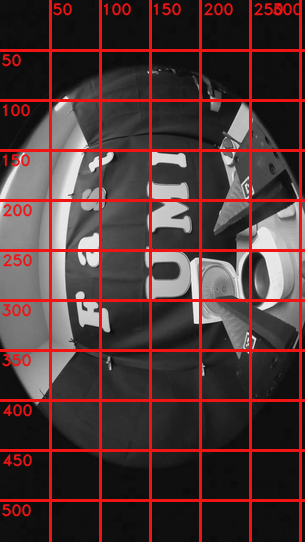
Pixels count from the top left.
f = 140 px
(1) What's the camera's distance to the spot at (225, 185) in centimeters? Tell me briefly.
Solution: Roughly 64.7 centimeters.
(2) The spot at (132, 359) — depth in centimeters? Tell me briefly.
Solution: Roughly 81.6 centimeters.
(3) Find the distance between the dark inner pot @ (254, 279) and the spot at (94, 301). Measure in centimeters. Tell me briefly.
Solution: ~106.0 centimeters
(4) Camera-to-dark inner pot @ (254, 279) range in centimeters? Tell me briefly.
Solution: About 42.4 centimeters from the camera.
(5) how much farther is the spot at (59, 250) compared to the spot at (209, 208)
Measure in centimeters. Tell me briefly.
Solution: Something like 16.8 centimeters.
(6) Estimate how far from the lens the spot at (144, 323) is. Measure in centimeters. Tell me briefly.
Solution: I'd say 80.6 centimeters.
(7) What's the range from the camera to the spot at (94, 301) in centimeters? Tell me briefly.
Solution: The spot at (94, 301) sits about 84.8 centimeters away.
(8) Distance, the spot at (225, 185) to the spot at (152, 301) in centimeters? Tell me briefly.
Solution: My estimate is 93.8 centimeters.
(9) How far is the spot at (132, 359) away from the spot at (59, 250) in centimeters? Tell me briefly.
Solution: It's about 109.9 centimeters.
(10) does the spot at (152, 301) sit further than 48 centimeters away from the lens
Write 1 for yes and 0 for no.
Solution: 1
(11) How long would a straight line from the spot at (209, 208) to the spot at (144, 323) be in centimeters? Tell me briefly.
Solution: roughly 85.3 centimeters
